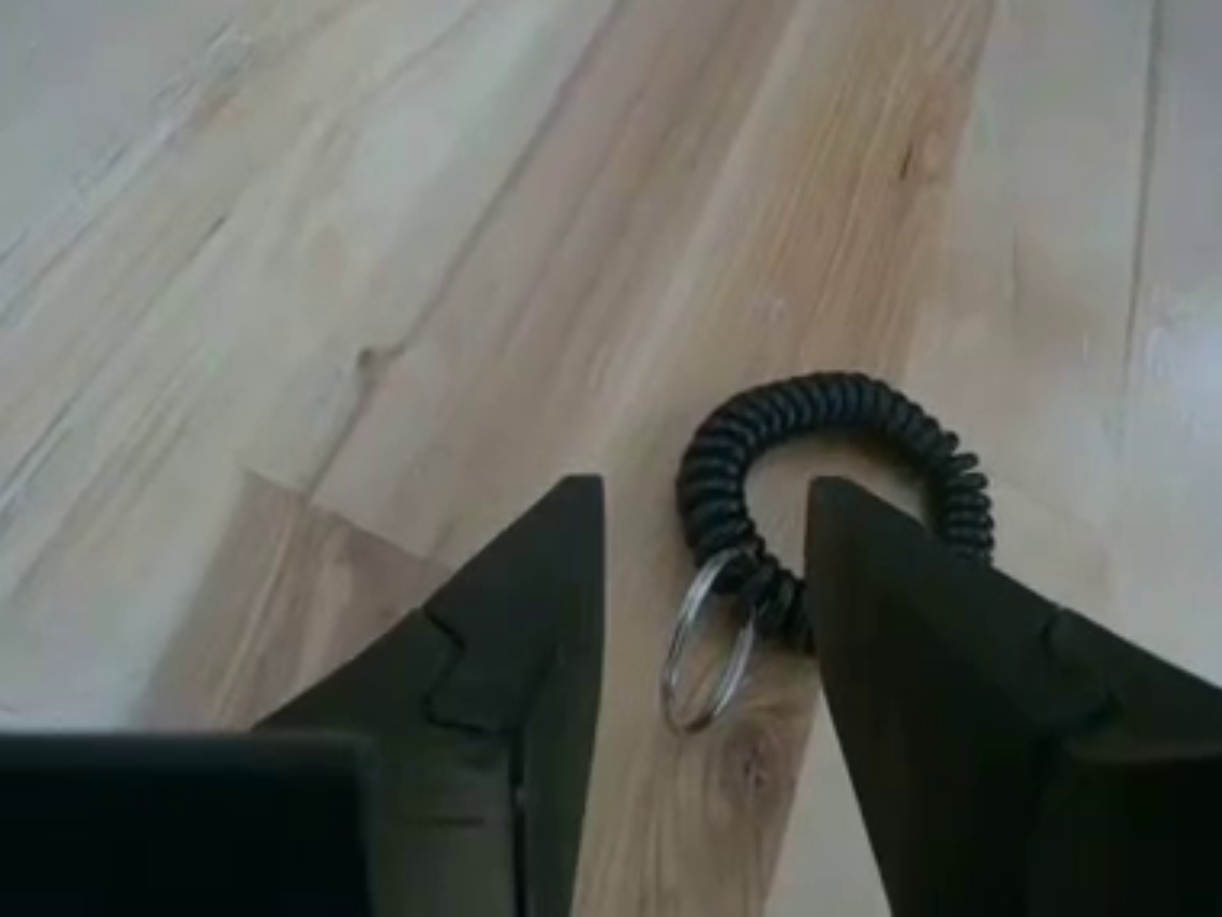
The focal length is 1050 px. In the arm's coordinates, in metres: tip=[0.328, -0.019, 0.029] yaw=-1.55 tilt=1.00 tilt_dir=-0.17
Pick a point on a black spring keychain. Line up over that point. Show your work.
Black spring keychain: pixel (821, 403)
Going straight down, the gripper lands at: (610, 655)
Error right in the picture ~ 0.032 m
Error up in the picture ~ 0.041 m
Picture right, in the arm's axes = (cos(yaw), sin(yaw)) = (cos(-1.55), sin(-1.55)) = (0.021, -1.000)
Picture up, in the arm's axes = (-sin(yaw), cos(yaw)) = (1.000, 0.021)
Move = error right * picture right + error up * picture up = 0.032 * (0.021, -1.000) + 0.041 * (1.000, 0.021) = (0.042, -0.031) m
Goal = tip + move = (0.328, -0.019) + (0.042, -0.031) = (0.370, -0.050) m
Length of the move = sqrt(0.042**2 + (-0.031)**2) = 0.052 m
Lined up to begin with (within 0.02 m)? 0.052 >= 0.02, so no
